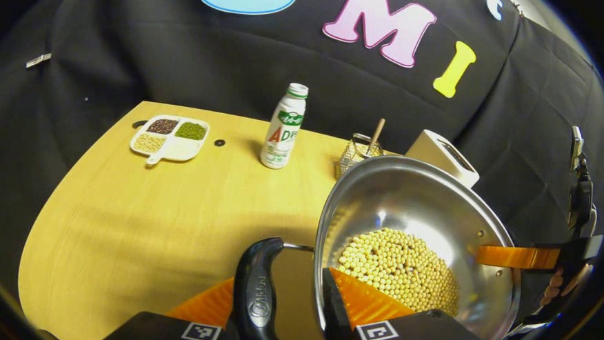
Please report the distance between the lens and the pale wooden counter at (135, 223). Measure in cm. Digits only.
25.6
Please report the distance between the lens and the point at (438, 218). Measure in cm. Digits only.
23.9
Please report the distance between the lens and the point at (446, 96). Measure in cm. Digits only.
75.0
